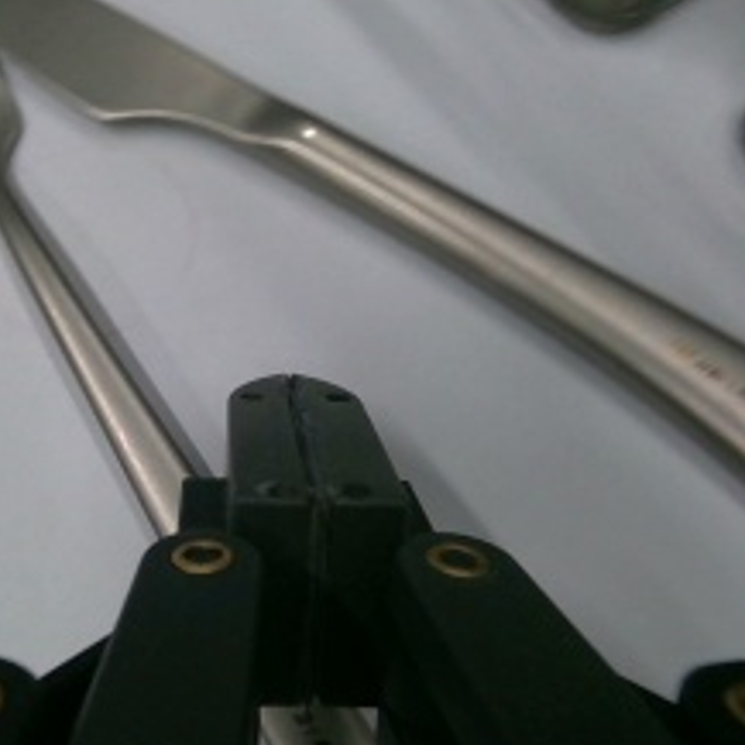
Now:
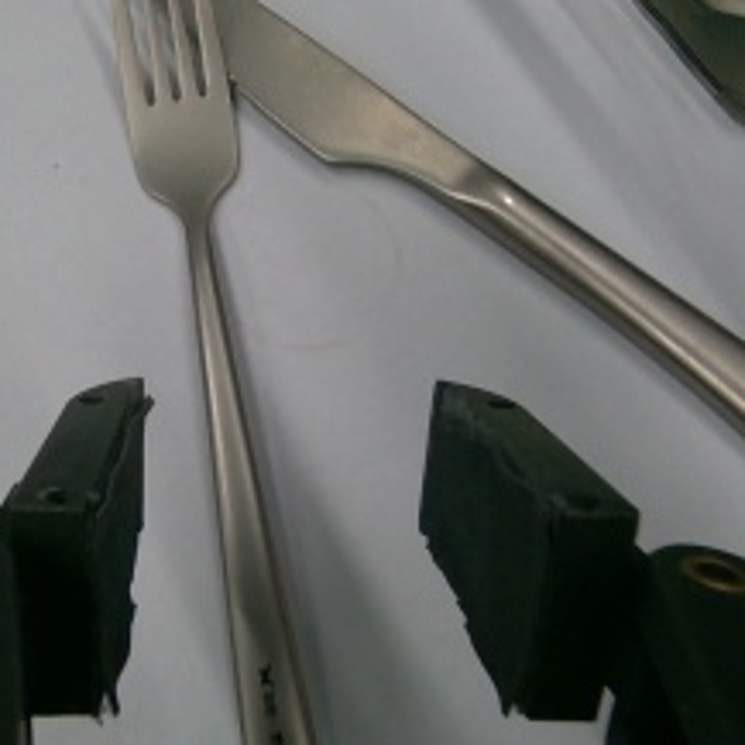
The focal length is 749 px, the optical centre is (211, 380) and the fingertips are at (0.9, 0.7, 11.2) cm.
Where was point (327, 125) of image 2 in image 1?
[98, 78]
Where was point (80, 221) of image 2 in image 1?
out of view
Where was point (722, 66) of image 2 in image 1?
out of view
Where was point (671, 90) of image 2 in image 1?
[499, 3]
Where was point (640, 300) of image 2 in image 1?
[476, 231]
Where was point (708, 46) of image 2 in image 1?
out of view
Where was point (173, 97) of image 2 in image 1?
out of view
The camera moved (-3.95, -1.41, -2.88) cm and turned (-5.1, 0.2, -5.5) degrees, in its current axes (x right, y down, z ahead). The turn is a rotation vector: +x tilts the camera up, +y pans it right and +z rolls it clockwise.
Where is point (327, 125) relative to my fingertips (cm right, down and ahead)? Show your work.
In image 1: (98, 78)
Lens distortion: small
Corrected for the turn = (98, 78) rotated by (5.1, -0.2, 5.5) degrees = (125, -13)
Disparity in x = 125 - 327 = -202 px
Pixels from centre = 125 - 211 = -86 px
Depth = (focal length * move right - pixels from centre * move ahead) / disparity = (749 * (-3.95) - (-86) * (-2.88)) / (-202) = (-2958.55 - 247.68) / (-202) = -3206.23 / (-202) = 15.9 cm
Right of the camera = (x - centre x) * depth / focal length = (327 - 211) * 15.9 / 749 = 2.5 cm
Down from the camera = (y - centre y) * depth / focal length = (125 - 380) * 15.9 / 749 = -5.4 cm
From the fingertips = (right, down, depth) - fingertips = (2.5, -5.4, 15.9) - (0.9, 0.7, 11.2) = (1.6, -6.1, 4.7) cm
Between the fingers? no
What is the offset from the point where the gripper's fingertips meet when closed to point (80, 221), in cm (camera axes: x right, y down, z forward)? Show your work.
In image 1: out of view, so can't triangulate
Depth by eye ~ 16.2 cm
Right of the camera = (x - centre x) * depth / focal length = (80 - 211) * 16.2 / 749 = -2.8 cm
Down from the camera = (y - centre y) * depth / focal length = (221 - 380) * 16.2 / 749 = -3.4 cm
From the fingertips = (right, down, depth) - fingertips = (-2.8, -3.4, 16.2) - (0.9, 0.7, 11.2) = (-3.7, -4.1, 5.0) cm
Between the fingers? no
